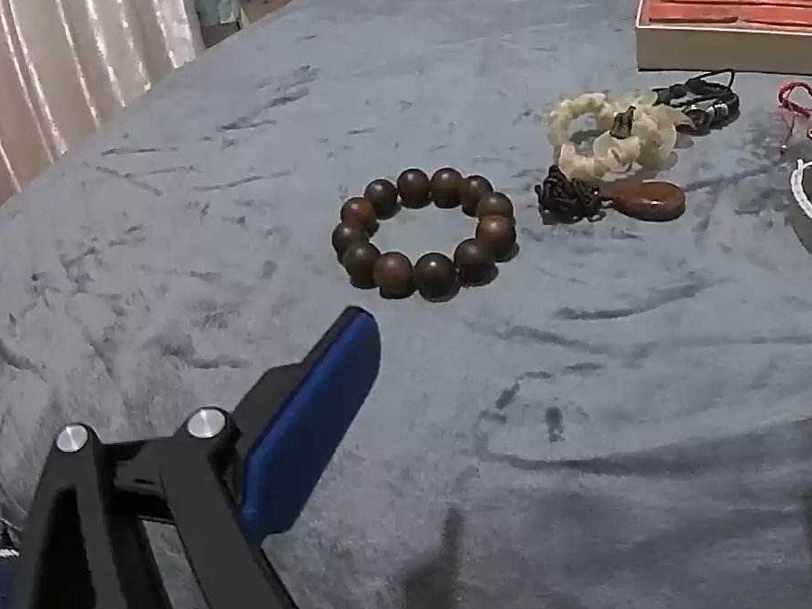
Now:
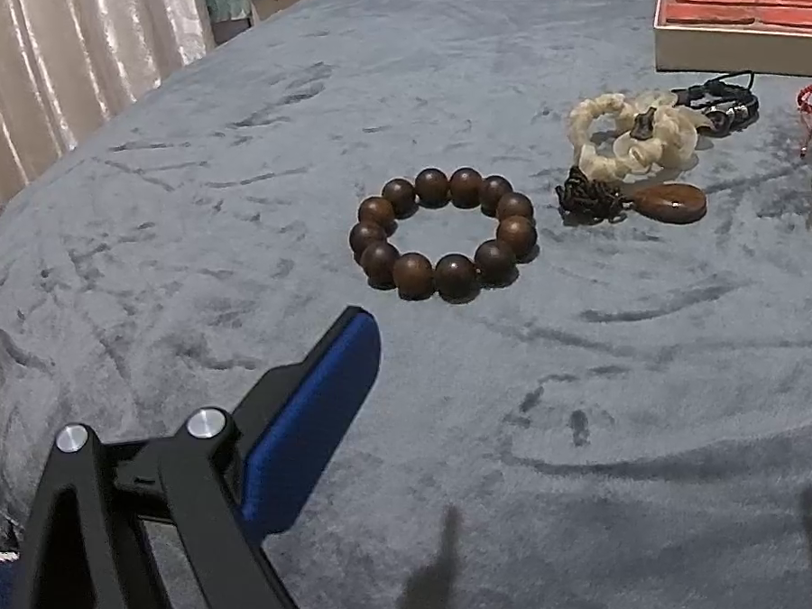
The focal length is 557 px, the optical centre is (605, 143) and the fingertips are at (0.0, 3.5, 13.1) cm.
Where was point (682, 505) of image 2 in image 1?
[654, 500]
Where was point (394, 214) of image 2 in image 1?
[376, 214]
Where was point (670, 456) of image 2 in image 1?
[643, 452]
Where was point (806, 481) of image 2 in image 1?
[778, 476]
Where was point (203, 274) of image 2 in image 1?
[191, 277]
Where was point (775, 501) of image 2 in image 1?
[747, 496]
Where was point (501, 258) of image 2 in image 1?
[479, 257]
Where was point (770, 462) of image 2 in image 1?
[743, 457]
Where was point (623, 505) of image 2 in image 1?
[596, 500]
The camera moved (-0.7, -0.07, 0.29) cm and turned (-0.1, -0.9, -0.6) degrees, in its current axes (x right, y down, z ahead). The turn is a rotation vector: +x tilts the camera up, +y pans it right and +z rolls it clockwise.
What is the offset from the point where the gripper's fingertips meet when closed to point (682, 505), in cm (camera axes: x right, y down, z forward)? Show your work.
In image 1: (654, 500)
Lens distortion: too large to triangulate
Depth by eye ≈ 14.2 cm
Right of the camera ≈ 2.4 cm
Down from the camera ≈ 11.0 cm
From the fingertips = (right, down, depth) − fingertips = (2.4, 11.0, 14.2) − (0.0, 3.5, 13.1) = (2.4, 7.5, 1.1) cm
Between the fingers? no
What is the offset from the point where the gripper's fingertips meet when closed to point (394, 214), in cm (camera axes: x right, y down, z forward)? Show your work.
In image 1: (376, 214)
Lens distortion: small
Corrected for the turn = (376, 214) rotated by (0.1, 0.9, 0.6) degrees = (385, 210)
Parallax in x = 385 − 394 = -9 px, too small to triangulate
Depth by eye ≈ 28.6 cm
Right of the camera ≈ -11.4 cm
Down from the camera ≈ 3.8 cm
From the fingertips = (right, down, depth) − fingertips = (-11.4, 3.8, 28.6) − (0.0, 3.5, 13.1) = (-11.4, 0.3, 15.5) cm
Between the fingers? no
